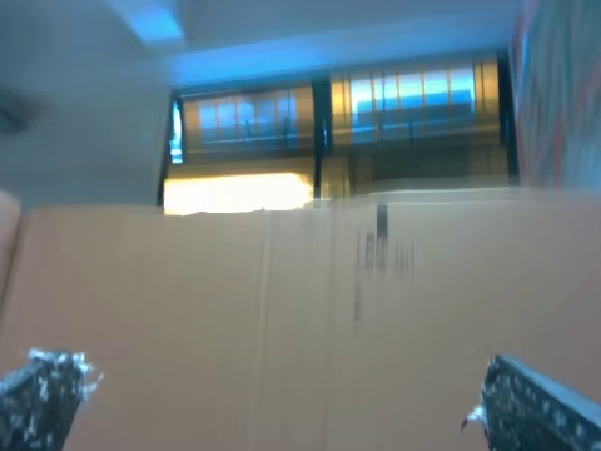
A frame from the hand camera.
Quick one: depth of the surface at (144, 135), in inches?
Roughly 116.2 in from the viewpoint.
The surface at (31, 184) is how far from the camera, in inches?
The camera is 122.2 in from the surface at (31, 184).
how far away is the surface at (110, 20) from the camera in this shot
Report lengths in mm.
Maybe 2694 mm.
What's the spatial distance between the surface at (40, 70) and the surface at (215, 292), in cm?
Roughly 307.5 cm in a straight line.
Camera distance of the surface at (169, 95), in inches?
Somewhere near 117.3 in.
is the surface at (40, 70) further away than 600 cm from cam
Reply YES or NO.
NO
